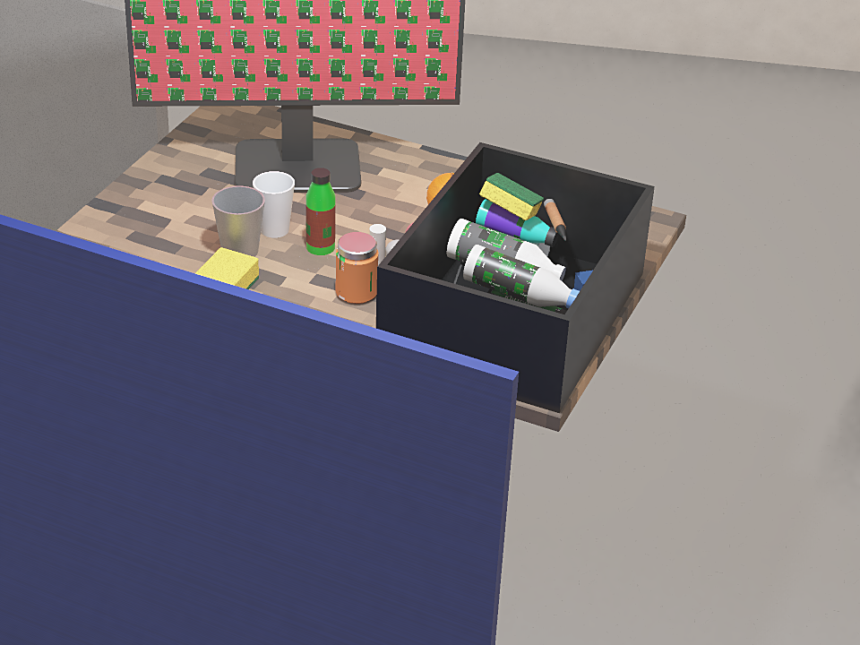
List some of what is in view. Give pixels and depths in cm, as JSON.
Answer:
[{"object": "cup", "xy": [276, 202], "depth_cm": 286.7}, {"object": "monitor", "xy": [295, 67], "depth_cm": 297.6}]

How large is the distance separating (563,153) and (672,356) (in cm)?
89.0

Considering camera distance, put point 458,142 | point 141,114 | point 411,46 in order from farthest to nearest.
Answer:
point 458,142, point 141,114, point 411,46

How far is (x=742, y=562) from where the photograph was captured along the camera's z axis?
11.157 ft

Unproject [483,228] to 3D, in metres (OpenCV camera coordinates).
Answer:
(0.084, -0.147, 2.737)

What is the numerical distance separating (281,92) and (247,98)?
60 mm

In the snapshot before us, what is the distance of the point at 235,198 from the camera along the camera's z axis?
286.4 cm

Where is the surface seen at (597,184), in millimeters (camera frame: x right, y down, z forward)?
(269, -222, 2800)

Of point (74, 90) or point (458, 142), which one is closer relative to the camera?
point (74, 90)

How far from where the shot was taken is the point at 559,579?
3.344 metres

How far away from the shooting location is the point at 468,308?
8.325 feet

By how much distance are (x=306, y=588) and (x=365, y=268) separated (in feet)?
1.653

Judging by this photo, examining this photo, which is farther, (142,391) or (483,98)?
(483,98)

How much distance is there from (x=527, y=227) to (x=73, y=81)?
1.404 meters

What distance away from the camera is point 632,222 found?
2.694 meters

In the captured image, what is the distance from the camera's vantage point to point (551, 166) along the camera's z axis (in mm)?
2818

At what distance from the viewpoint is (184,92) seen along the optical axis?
9.803 ft

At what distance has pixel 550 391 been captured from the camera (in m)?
2.559
